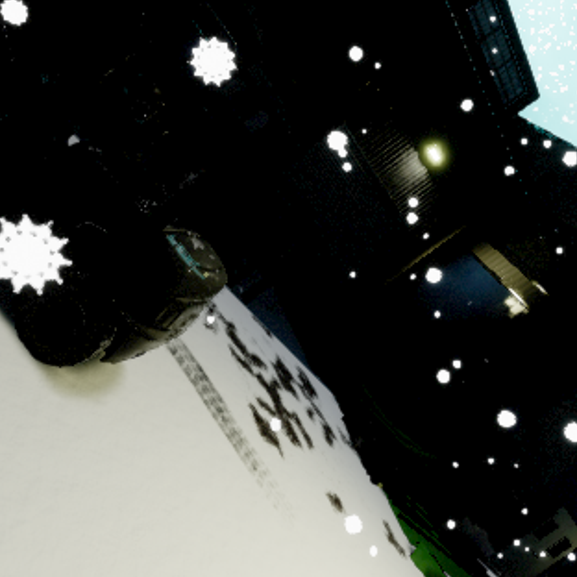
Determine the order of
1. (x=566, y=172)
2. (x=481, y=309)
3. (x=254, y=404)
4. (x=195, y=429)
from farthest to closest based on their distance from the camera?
1. (x=566, y=172)
2. (x=481, y=309)
3. (x=254, y=404)
4. (x=195, y=429)

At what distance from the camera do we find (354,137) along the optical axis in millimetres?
15925

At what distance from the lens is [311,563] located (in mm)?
5808

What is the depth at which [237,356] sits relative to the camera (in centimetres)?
805

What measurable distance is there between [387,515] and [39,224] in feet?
25.5

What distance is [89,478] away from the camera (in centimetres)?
372

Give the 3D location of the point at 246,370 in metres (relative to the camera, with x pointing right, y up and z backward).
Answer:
(-0.52, -1.08, -7.99)

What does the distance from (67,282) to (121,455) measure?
1.23 m

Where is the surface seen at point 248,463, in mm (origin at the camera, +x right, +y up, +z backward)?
(-369, -1729, -6037)

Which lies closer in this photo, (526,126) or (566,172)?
(566,172)

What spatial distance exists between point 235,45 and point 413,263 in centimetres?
1184

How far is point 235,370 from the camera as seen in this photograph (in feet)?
24.8

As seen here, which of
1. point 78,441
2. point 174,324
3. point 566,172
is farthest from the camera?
point 566,172

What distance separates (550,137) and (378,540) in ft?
55.5

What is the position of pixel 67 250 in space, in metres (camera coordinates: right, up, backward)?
(-1.41, 0.25, -3.95)

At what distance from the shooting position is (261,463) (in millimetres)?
6314

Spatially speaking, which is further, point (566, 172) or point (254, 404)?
point (566, 172)

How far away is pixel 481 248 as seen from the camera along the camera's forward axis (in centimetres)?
1894

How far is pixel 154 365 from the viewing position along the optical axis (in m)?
5.55

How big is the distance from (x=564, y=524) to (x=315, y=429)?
37.0 feet

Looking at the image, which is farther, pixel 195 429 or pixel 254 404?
pixel 254 404

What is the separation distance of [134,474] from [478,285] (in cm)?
1568

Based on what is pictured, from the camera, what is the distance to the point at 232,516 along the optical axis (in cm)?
499
